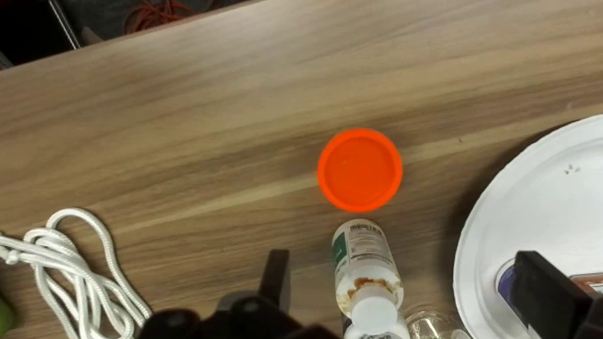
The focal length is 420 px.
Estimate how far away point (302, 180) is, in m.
0.307
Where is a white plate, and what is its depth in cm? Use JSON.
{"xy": [581, 202], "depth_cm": 31.4}
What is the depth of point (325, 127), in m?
0.294
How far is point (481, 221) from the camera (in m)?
0.297
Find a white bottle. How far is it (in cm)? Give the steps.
Position in the image: (369, 286)
Edge pixels: (335, 285), (396, 268)
Span in pixels = sqrt((396 - 335)^2 + (285 - 268)^2) = 63 px
True span: about 3.8 cm
Distance from the camera = focal length * true span / span in pixels = 420 * 3.8 / 63 = 25.3 cm
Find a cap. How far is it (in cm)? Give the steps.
Position in the image: (359, 165)
Edge pixels: (318, 170), (402, 170)
Span in pixels = 402 - 318 = 84 px
True span: about 5.0 cm
Distance from the camera = focal length * true span / span in pixels = 420 * 5.0 / 84 = 25.0 cm
